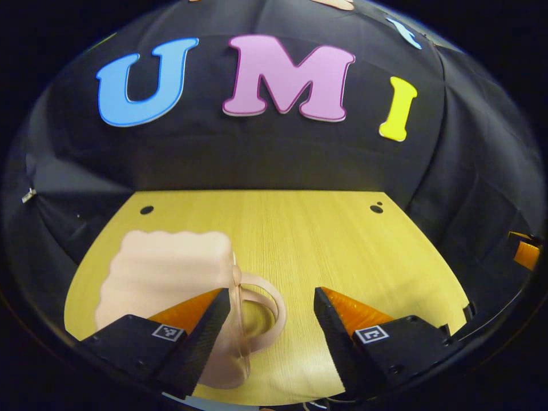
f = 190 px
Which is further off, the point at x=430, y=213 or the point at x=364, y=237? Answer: The point at x=430, y=213
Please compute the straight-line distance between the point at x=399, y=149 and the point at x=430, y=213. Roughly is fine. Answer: Around 47 cm
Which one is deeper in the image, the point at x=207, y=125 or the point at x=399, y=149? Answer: The point at x=399, y=149
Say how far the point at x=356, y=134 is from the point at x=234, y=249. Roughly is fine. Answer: Around 55 cm
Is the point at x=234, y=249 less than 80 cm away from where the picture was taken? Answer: Yep
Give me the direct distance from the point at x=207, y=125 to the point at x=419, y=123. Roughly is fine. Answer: Around 76 cm
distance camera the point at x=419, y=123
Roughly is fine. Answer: Around 48 cm
